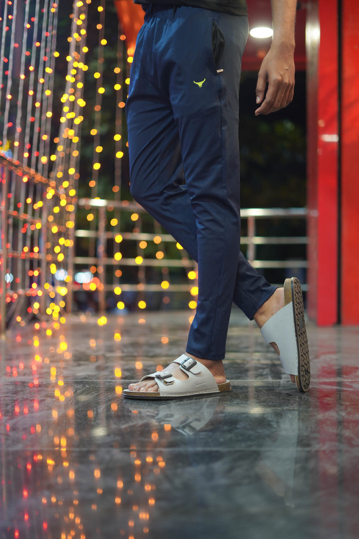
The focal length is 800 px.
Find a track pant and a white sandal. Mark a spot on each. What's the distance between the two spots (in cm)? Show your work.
Track pant: at (193, 155), depth ≈ 188.9 cm
White sandal: at (290, 334), depth ≈ 189.2 cm
Difference in the image plane ≈ 48.2 cm
Depth difference = 189.2 - 188.9 = 0.3 cm
Straight-line distance = √(difference in the image plane² + depth difference²) = √(48.2² + 0.3²) = 48.2 cm
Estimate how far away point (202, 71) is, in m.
1.860
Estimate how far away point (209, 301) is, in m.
1.891
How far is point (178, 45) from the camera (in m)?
1.871
